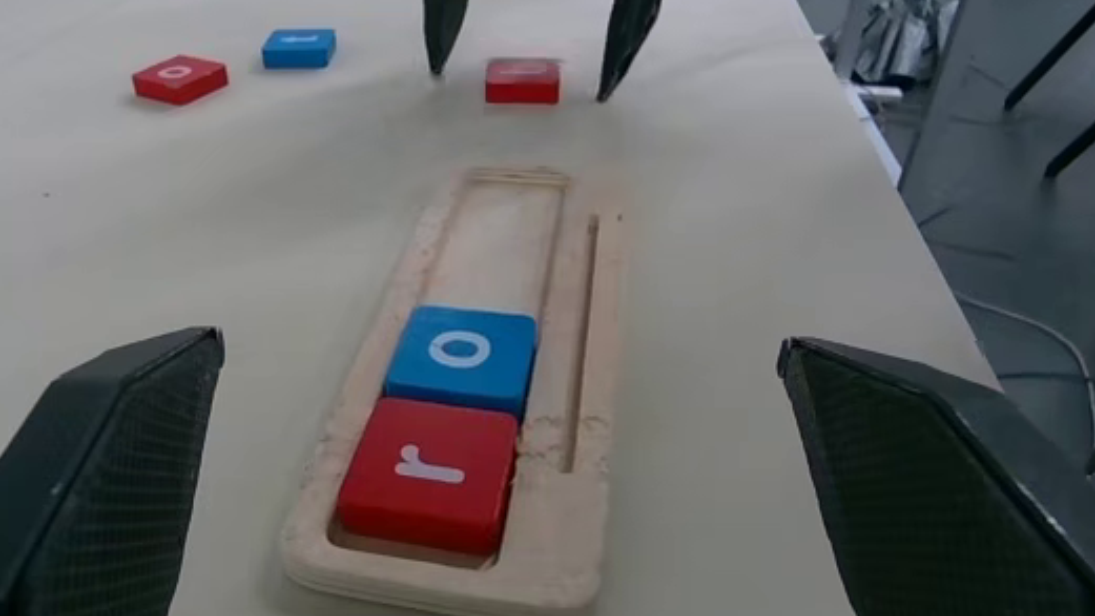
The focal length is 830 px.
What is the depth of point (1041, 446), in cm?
6.7
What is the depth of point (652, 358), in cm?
19.6
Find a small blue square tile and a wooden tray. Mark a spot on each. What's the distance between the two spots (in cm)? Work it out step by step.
Small blue square tile: at (457, 358), depth ≈ 17.8 cm
Wooden tray: at (526, 242), depth ≈ 23.0 cm
Difference in the image plane ≈ 3.5 cm
Depth difference = 23.0 - 17.8 = 5.2 cm
Straight-line distance = sqrt(difference in the image plane^2 + depth difference^2) = sqrt(3.5^2 + 5.2^2) = 6.3 cm
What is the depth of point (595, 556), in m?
0.141
